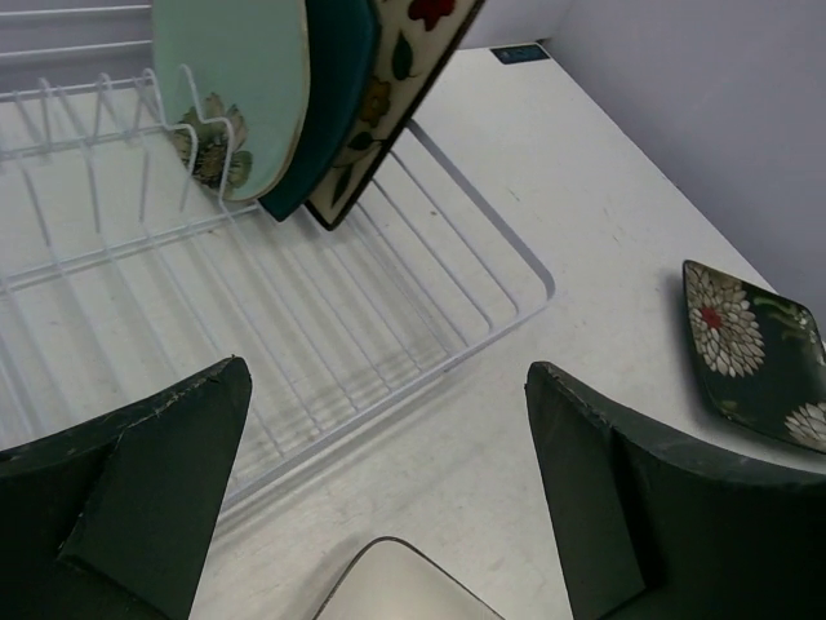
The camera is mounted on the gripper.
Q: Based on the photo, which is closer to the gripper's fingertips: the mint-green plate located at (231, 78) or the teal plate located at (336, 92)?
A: The teal plate.
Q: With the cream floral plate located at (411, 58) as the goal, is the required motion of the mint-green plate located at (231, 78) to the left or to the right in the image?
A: Right.
